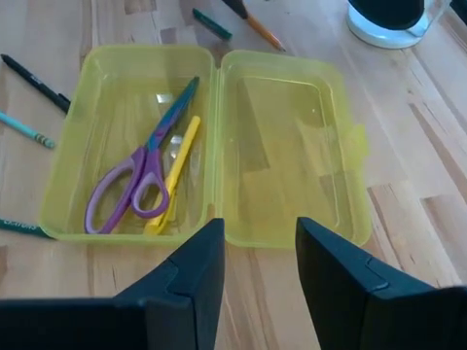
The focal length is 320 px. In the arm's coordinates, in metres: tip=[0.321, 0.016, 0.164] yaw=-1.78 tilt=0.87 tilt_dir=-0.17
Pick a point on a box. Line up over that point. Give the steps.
Box: at (288, 146)
Going straight down, the gripper lands at: (251, 301)
Offset right in the picture ≈ 0.042 m
Offset up in the picture ≈ 0.152 m
Picture right, in the arm's axes = (cos(yaw), sin(yaw)) = (cos(-1.78), sin(-1.78)) = (-0.208, -0.978)
Picture up, in the arm's axes = (-sin(yaw), cos(yaw)) = (0.978, -0.208)
Move = offset right × picture right + offset up × picture up = 0.042 × (-0.208, -0.978) + 0.152 × (0.978, -0.208) = (0.140, -0.073) m
Target = tip + move = (0.321, 0.016) + (0.140, -0.073) = (0.461, -0.057) m
Distance to move = √(0.140² + (-0.073)²) = 0.158 m
Lined up already (within 0.02 m)? 0.158 ≥ 0.02, so no
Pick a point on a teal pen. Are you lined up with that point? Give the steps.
Teal pen: at (211, 24)
Going straight down, the gripper lands at: (251, 301)
Offset right in the picture ≈ -0.045 m
Offset up in the picture ≈ 0.336 m
Picture right, in the arm's axes = (cos(yaw), sin(yaw)) = (cos(-1.78), sin(-1.78)) = (-0.208, -0.978)
Picture up, in the arm's axes = (-sin(yaw), cos(yaw)) = (0.978, -0.208)
Move = offset right × picture right + offset up × picture up = -0.045 × (-0.208, -0.978) + 0.336 × (0.978, -0.208) = (0.338, -0.026) m
Target = tip + move = (0.321, 0.016) + (0.338, -0.026) = (0.659, -0.010) m
Distance to move = √(0.338² + (-0.026)²) = 0.339 m
Lined up (within 0.02 m)? 0.339 ≥ 0.02, so no
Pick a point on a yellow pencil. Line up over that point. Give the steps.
Yellow pencil: at (173, 175)
Going straight down, the gripper lands at: (251, 301)
Offset right in the picture ≈ -0.073 m
Offset up in the picture ≈ 0.111 m
Picture right, in the arm's axes = (cos(yaw), sin(yaw)) = (cos(-1.78), sin(-1.78)) = (-0.208, -0.978)
Picture up, in the arm's axes = (-sin(yaw), cos(yaw)) = (0.978, -0.208)
Move = offset right × picture right + offset up × picture up = -0.073 × (-0.208, -0.978) + 0.111 × (0.978, -0.208) = (0.124, 0.048) m
Target = tip + move = (0.321, 0.016) + (0.124, 0.048) = (0.445, 0.064) m
Distance to move = √(0.124² + 0.048²) = 0.133 m
Lined up already (within 0.02 m)? 0.133 ≥ 0.02, so no
